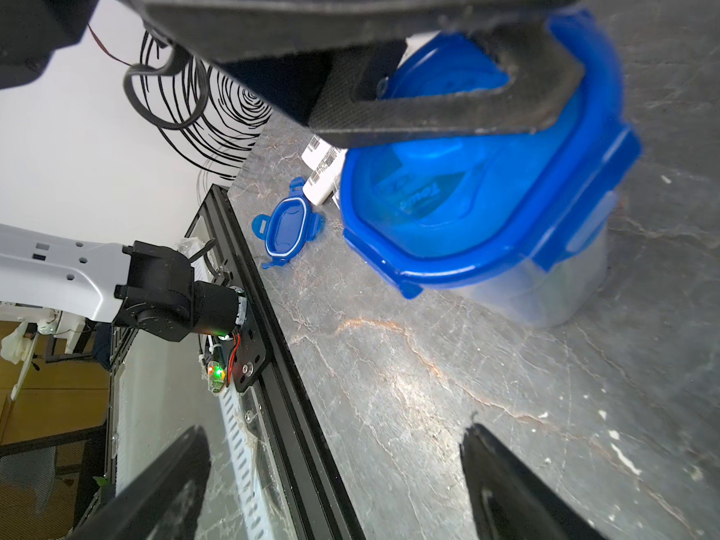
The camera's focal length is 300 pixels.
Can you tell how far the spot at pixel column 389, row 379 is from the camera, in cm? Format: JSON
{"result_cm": 25.1}
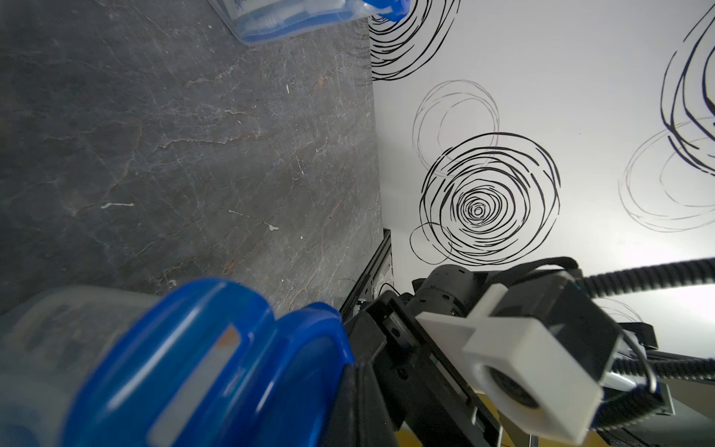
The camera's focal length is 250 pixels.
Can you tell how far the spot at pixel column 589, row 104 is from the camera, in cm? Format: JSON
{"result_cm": 49.4}
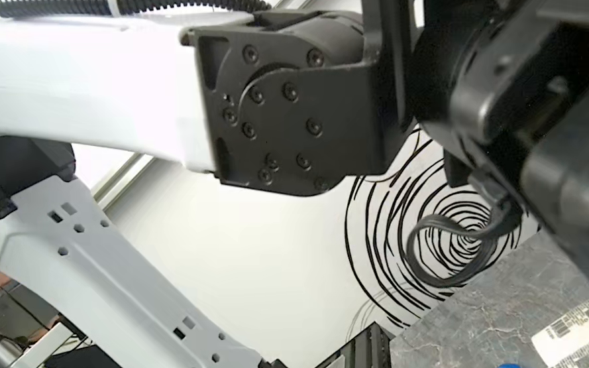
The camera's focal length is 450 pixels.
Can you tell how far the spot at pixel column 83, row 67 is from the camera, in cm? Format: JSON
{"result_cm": 21.3}
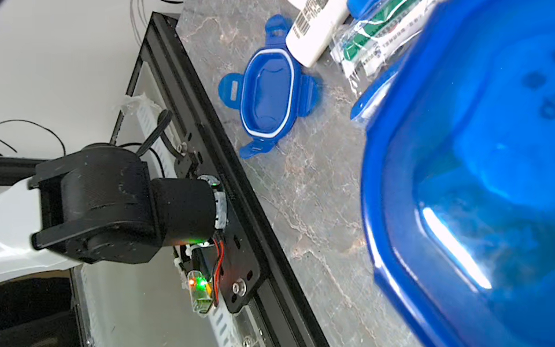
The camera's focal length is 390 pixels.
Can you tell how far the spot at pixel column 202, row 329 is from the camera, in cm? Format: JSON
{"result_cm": 44.5}
